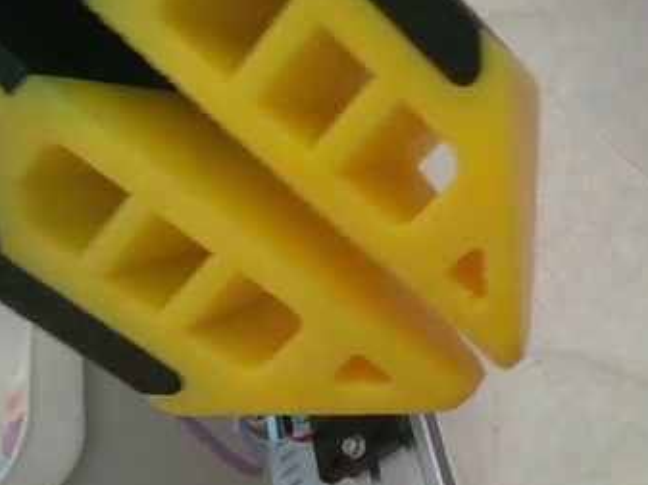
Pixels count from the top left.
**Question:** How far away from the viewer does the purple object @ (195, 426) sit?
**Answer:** It's about 58.4 centimetres away.

